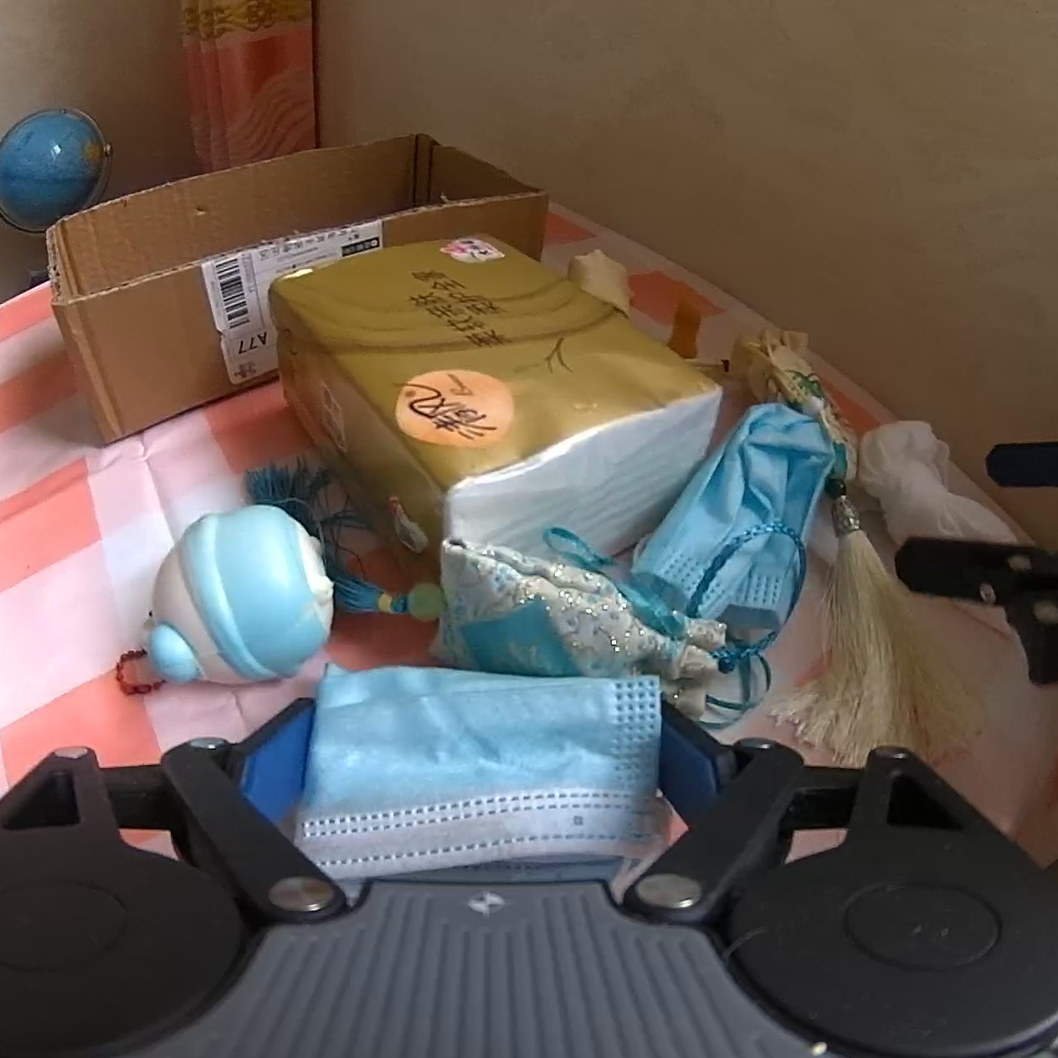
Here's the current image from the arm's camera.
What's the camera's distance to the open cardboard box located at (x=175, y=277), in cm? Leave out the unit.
19.0
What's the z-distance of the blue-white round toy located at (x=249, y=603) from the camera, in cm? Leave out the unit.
14.0
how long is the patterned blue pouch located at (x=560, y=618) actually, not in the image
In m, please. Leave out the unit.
0.068
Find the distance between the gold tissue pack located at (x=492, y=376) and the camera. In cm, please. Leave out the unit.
16.0
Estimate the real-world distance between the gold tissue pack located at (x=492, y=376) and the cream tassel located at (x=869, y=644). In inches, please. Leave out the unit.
5.7
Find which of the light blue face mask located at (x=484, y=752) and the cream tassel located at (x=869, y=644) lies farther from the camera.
cream tassel
